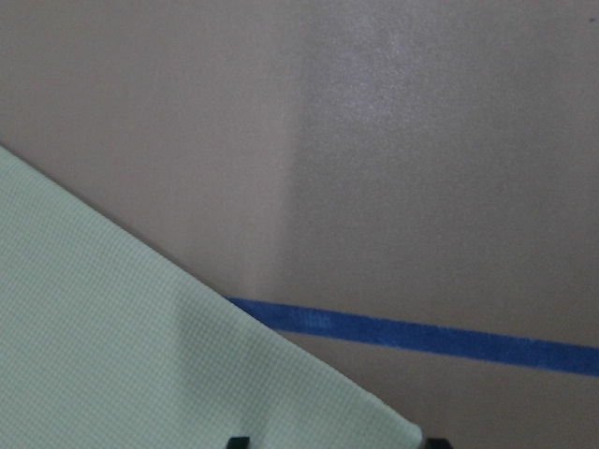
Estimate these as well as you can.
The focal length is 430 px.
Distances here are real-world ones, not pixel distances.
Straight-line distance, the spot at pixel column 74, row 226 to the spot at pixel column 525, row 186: eighteen centimetres.
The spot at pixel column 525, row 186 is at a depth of sixteen centimetres.
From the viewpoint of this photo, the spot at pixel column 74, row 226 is eighteen centimetres away.
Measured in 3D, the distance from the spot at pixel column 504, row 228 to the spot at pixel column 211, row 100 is thirteen centimetres.
